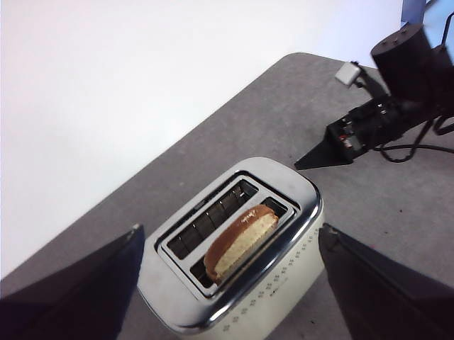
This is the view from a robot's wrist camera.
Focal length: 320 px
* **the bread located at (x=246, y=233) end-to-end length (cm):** 10.2
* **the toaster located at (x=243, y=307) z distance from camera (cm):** 36.5
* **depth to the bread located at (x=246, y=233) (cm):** 35.8
